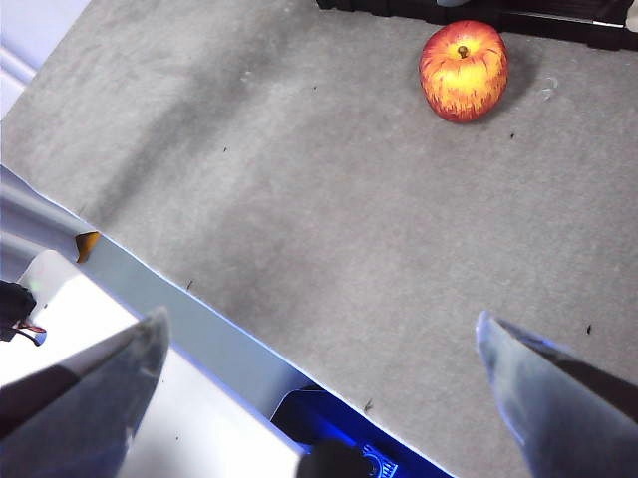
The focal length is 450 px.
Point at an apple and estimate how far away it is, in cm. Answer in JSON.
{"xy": [464, 59], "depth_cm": 34.4}
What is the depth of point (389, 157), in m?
0.413
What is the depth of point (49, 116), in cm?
68.6
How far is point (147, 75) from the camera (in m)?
0.622
